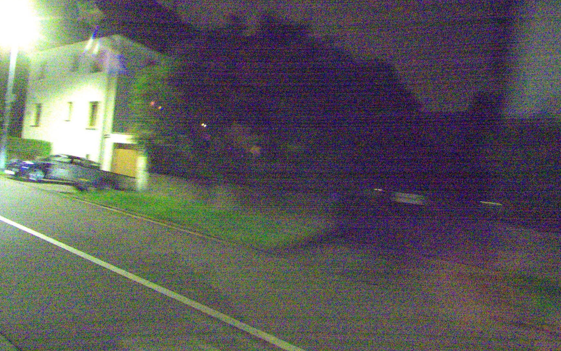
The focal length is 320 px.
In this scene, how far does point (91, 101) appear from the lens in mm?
17353

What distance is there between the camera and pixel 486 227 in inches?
351

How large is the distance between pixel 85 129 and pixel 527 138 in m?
19.2

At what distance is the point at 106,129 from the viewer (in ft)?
53.8

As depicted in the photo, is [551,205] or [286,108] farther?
[286,108]

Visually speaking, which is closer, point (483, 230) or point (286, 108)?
point (286, 108)

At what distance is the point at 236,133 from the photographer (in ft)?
30.4

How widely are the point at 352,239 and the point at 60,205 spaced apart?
23.9 feet

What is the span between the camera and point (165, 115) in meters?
10.8

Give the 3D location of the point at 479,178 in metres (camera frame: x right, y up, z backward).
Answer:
(12.81, -0.20, -20.74)

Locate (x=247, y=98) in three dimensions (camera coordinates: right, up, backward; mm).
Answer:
(-875, 1947, -8418)

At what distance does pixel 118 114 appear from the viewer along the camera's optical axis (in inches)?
653

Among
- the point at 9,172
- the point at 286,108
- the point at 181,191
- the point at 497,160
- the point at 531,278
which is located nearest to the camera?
the point at 531,278

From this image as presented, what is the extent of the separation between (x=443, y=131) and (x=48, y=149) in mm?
50693

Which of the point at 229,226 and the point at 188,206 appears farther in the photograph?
the point at 188,206

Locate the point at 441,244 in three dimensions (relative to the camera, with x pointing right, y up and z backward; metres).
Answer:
(3.91, -1.60, -7.79)

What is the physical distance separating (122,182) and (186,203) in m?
3.45

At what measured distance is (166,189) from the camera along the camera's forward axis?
1093 centimetres

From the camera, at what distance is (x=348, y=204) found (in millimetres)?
8296

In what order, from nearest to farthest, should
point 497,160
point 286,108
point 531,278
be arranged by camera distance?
1. point 531,278
2. point 497,160
3. point 286,108

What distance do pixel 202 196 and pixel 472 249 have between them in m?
7.45

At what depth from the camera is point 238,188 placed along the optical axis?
937 cm

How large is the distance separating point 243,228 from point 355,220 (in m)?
3.65
